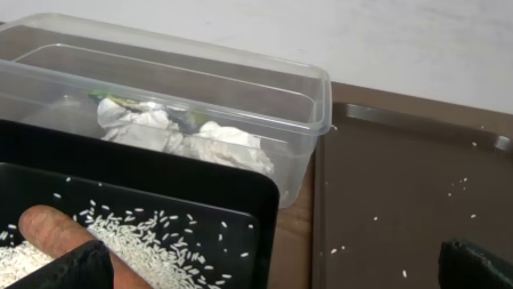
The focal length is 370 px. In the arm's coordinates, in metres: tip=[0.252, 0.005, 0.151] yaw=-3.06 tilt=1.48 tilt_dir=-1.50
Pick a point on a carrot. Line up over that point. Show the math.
Carrot: at (54, 233)
Spot straight below the gripper: below the picture
Offset right in the picture ~ -0.125 m
Offset up in the picture ~ 0.113 m
Picture right, in the arm's axes = (cos(yaw), sin(yaw)) = (cos(-3.06), sin(-3.06)) = (-0.997, -0.082)
Picture up, in the arm's axes = (-sin(yaw), cos(yaw)) = (0.082, -0.997)
Move = offset right * picture right + offset up * picture up = -0.125 * (-0.997, -0.082) + 0.113 * (0.082, -0.997) = (0.134, -0.102) m
New position = tip + move = (0.252, 0.005) + (0.134, -0.102) = (0.386, -0.097) m
Length of the move = sqrt(0.134**2 + (-0.102)**2) = 0.168 m
Lined up before moving (within 0.02 m)? 0.168 >= 0.02, so no
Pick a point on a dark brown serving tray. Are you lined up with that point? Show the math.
Dark brown serving tray: at (398, 160)
Spot straight below the gripper: below the picture
Offset right in the picture ~ 0.184 m
Offset up in the picture ~ 0.298 m
Picture right, in the arm's axes = (cos(yaw), sin(yaw)) = (cos(-3.06), sin(-3.06)) = (-0.997, -0.082)
Picture up, in the arm's axes = (-sin(yaw), cos(yaw)) = (0.082, -0.997)
Move = offset right * picture right + offset up * picture up = 0.184 * (-0.997, -0.082) + 0.298 * (0.082, -0.997) = (-0.159, -0.312) m
New position = tip + move = (0.252, 0.005) + (-0.159, -0.312) = (0.093, -0.307) m
Length of the move = sqrt((-0.159)**2 + (-0.312)**2) = 0.350 m
Lined up (within 0.02 m)? 0.350 >= 0.02, so no
